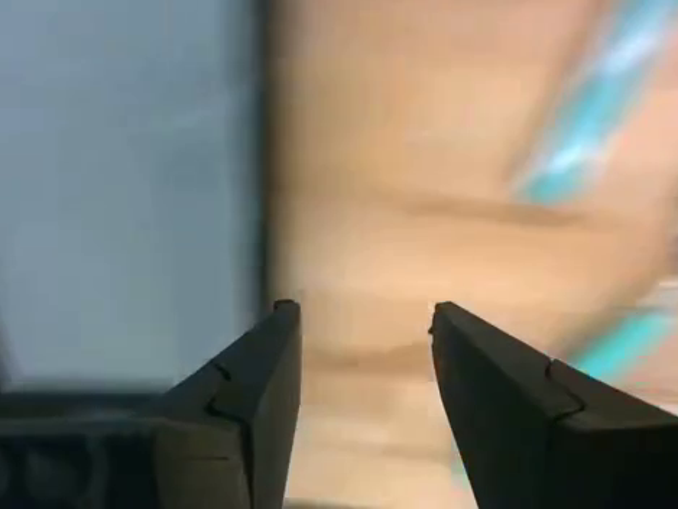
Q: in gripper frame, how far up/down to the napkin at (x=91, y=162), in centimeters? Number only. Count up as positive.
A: 2.6
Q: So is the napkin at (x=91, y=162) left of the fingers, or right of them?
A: left
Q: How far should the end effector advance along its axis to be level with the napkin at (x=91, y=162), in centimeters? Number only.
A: 6.6
